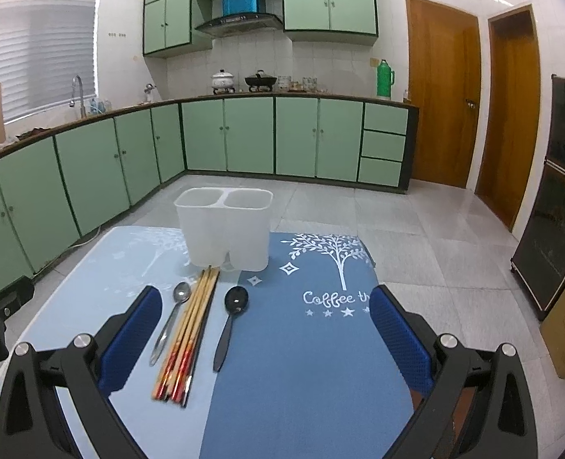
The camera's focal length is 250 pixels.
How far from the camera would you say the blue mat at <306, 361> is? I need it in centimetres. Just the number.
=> 27.8
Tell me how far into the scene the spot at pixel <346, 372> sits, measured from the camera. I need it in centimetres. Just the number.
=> 26.2
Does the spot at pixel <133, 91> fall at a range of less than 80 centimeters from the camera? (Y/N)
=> N.
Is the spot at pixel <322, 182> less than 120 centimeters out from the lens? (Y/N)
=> N.
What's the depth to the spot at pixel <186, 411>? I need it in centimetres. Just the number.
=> 20.8
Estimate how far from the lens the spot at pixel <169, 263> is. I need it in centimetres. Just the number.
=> 42.9
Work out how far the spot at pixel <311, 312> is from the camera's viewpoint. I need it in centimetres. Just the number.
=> 34.8
